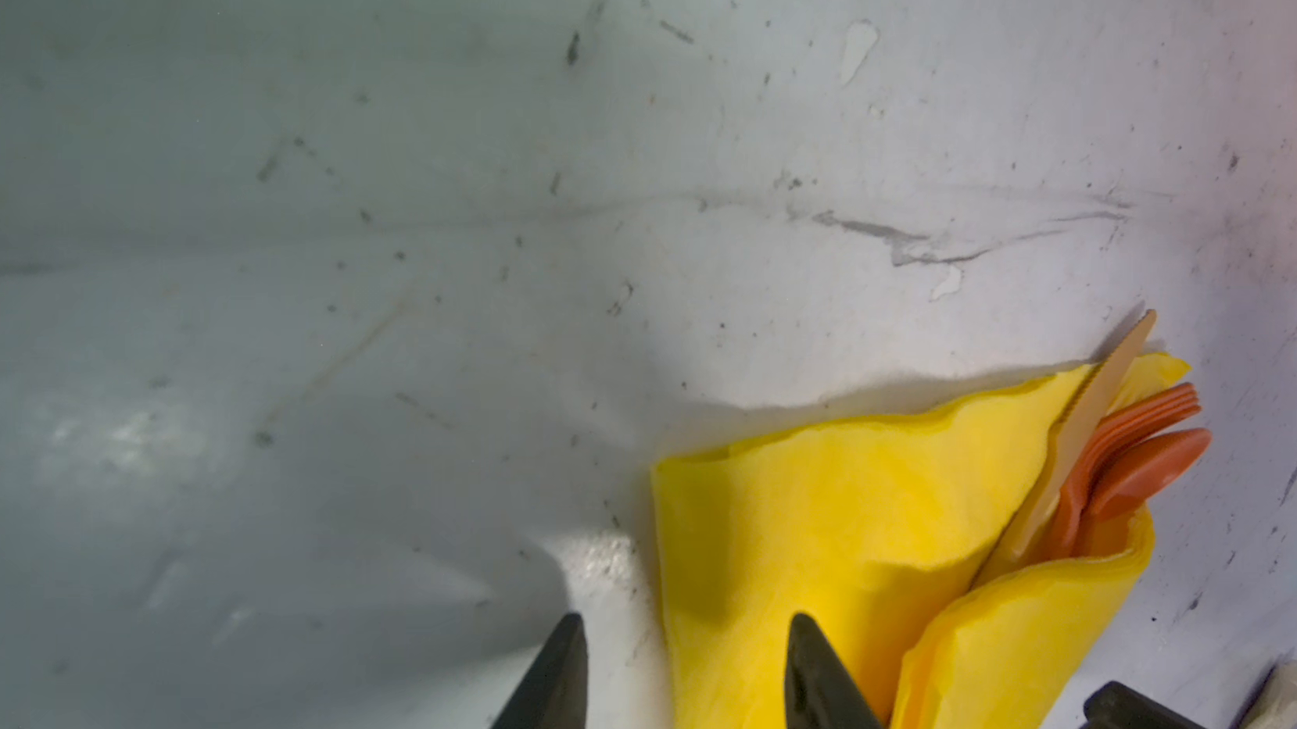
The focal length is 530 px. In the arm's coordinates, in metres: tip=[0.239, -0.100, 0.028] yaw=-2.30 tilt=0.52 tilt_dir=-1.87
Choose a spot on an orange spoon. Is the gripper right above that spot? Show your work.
Orange spoon: pixel (1151, 465)
Where the gripper would land: (661, 609)
Error right in the picture ≈ 0.166 m
Error up in the picture ≈ -0.004 m
Picture right, in the arm's axes = (cos(yaw), sin(yaw)) = (cos(-2.30), sin(-2.30)) = (-0.666, -0.746)
Picture up, in the arm's axes = (-sin(yaw), cos(yaw)) = (0.746, -0.666)
Move = error right × picture right + error up × picture up = 0.166 × (-0.666, -0.746) + (-0.004) × (0.746, -0.666) = (-0.114, -0.121) m
Target = tip + move = (0.239, -0.100) + (-0.114, -0.121) = (0.125, -0.221) m
Length of the move = √((-0.114)² + (-0.121)²) = 0.166 m
Lined up (within 0.02 m)? 0.166 ≥ 0.02, so no
